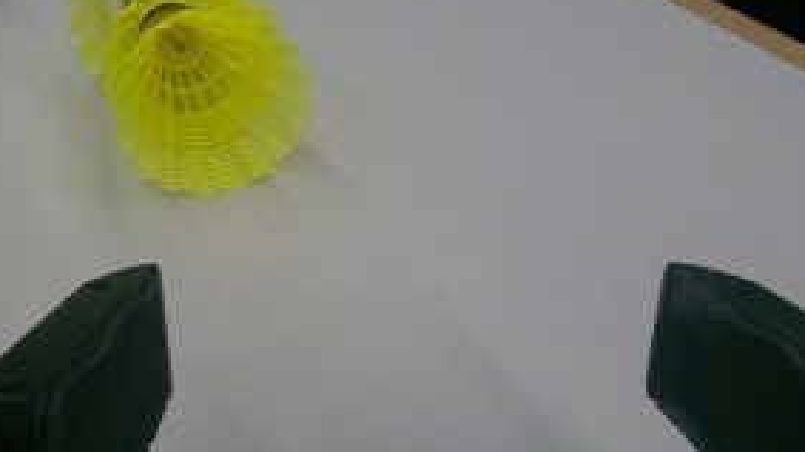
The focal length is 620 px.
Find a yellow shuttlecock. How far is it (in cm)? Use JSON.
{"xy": [203, 78], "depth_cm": 22.6}
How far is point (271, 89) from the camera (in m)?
0.23
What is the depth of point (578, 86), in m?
0.31
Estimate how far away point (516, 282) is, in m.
0.21
